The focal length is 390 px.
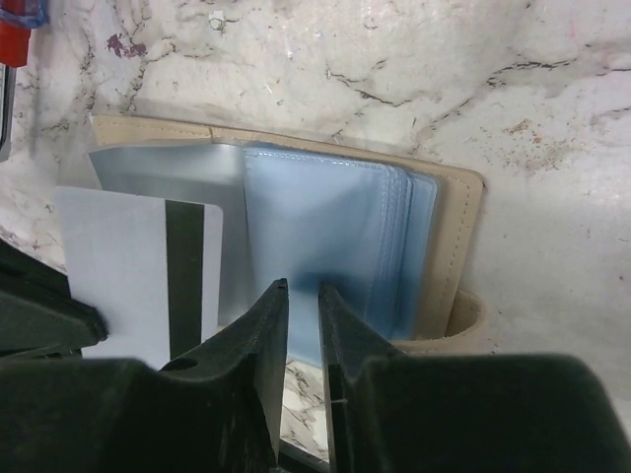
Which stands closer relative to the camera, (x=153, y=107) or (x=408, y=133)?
(x=408, y=133)

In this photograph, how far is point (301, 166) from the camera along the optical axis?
0.431 ft

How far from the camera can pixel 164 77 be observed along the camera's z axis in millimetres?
162

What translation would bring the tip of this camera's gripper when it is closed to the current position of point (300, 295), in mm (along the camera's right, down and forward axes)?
(-2, 3, 7)

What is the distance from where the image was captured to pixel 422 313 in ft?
0.447

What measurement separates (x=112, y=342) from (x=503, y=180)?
154 mm

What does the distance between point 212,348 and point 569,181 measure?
101 mm

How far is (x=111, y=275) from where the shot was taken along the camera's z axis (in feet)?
0.455

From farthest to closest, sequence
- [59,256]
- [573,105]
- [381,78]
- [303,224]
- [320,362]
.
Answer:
[59,256], [320,362], [303,224], [381,78], [573,105]

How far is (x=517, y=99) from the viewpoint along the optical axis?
0.103m

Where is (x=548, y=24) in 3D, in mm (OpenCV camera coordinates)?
(56, -53, 93)

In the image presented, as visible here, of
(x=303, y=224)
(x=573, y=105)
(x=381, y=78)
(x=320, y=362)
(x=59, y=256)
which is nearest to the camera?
(x=573, y=105)

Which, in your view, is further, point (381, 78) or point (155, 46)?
point (155, 46)

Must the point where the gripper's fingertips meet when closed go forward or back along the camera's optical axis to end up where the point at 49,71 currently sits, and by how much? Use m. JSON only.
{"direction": "forward", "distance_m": 0.051}

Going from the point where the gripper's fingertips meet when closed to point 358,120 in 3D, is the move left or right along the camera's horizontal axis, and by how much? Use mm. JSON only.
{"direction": "right", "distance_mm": 19}

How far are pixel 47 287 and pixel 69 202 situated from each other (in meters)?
0.038

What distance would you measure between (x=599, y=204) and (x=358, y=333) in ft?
0.242

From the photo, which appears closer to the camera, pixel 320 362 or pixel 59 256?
pixel 320 362

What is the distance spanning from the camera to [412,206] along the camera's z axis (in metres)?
0.120

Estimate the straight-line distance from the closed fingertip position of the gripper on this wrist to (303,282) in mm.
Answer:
4

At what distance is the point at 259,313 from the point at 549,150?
0.091m

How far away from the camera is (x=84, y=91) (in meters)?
0.192

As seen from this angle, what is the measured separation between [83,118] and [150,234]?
0.115 meters

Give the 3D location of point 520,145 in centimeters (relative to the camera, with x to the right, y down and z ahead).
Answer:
(5.6, -2.6, 10.6)

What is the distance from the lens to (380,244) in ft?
0.419

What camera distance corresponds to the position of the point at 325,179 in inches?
5.06

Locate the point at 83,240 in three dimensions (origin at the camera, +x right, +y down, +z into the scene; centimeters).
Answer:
(-8.1, 0.1, 13.2)
